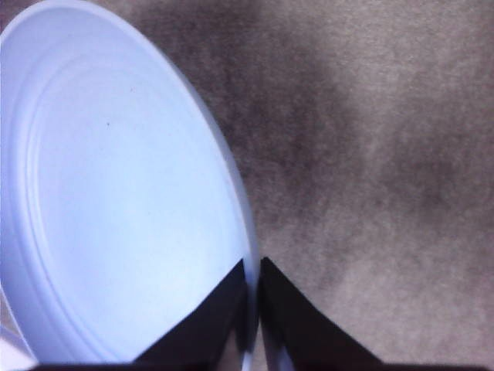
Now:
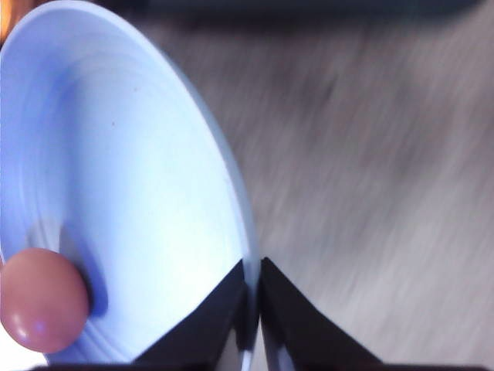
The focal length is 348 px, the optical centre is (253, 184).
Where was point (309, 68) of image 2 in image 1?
out of view
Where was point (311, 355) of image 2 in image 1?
on the gripper
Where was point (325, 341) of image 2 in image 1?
on the gripper
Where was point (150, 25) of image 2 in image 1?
out of view
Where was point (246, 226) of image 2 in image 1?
moved
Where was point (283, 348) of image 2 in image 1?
on the gripper
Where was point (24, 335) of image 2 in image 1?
out of view
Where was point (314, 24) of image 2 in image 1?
out of view
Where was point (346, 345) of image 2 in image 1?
on the gripper
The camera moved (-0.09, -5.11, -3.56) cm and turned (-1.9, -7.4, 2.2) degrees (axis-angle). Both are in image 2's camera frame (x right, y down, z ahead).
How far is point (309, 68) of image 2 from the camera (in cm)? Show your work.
Same point in image 1: out of view, so can't triangulate
Depth: about 19.3 cm
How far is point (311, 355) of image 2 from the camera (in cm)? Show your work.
Same point in image 1: it moves with the camera, so can't triangulate
Depth: about 6.7 cm
